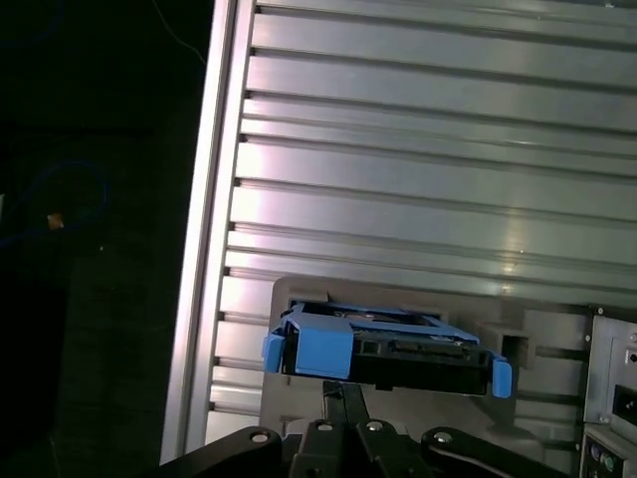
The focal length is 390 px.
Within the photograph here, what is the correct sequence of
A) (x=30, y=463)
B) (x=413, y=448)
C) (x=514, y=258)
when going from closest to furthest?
(x=413, y=448)
(x=514, y=258)
(x=30, y=463)

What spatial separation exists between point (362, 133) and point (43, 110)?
1.210 meters

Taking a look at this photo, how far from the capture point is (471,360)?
190 millimetres

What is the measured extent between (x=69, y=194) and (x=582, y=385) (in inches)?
50.41

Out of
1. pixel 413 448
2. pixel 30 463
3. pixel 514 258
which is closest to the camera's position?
pixel 413 448

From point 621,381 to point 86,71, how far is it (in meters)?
1.404

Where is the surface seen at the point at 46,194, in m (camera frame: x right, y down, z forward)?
(-0.799, -0.144, 1.142)

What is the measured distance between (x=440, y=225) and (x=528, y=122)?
122 millimetres

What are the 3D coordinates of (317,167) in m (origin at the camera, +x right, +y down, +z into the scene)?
(-0.002, -0.067, 0.348)

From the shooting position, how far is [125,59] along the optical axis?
1155 mm

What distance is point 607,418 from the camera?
0.319 metres

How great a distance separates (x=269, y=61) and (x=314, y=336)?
267 millimetres

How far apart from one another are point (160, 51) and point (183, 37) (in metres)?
0.079

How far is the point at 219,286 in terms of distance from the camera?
346 millimetres

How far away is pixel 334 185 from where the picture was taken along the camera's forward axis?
0.348 m

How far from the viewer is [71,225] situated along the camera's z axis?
3.736 feet

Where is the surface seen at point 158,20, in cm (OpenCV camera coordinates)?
(-47.6, -66.5, 115.8)

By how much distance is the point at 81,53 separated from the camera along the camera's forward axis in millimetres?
1158

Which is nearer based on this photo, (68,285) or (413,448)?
(413,448)

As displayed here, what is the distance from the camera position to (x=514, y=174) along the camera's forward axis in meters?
0.347

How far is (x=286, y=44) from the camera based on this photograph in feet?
1.149

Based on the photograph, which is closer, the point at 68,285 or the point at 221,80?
the point at 221,80

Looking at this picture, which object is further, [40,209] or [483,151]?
[40,209]
